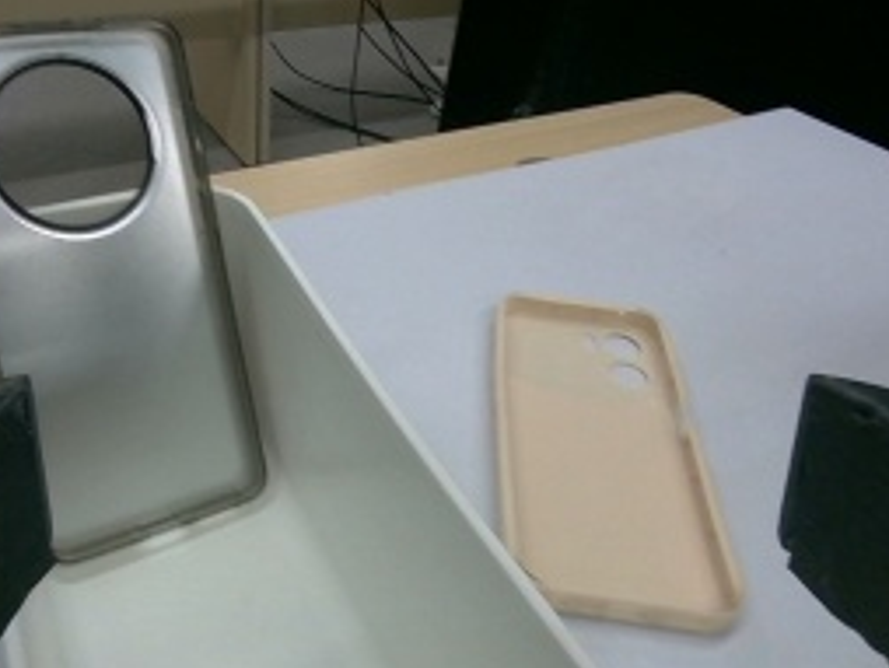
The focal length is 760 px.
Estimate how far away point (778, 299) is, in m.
0.41
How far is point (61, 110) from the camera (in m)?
2.04
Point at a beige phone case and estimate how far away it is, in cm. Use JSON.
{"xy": [614, 526], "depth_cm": 28.7}
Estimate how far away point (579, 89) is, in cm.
147.8
